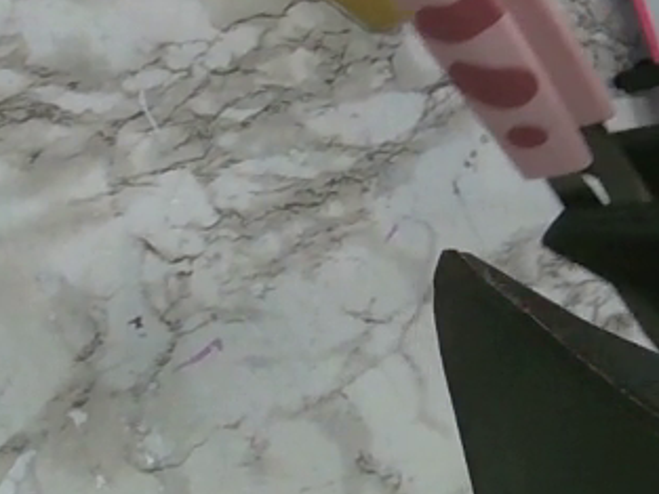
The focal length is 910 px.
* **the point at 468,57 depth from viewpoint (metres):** 0.23
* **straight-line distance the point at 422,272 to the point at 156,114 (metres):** 0.16
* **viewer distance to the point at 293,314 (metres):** 0.44
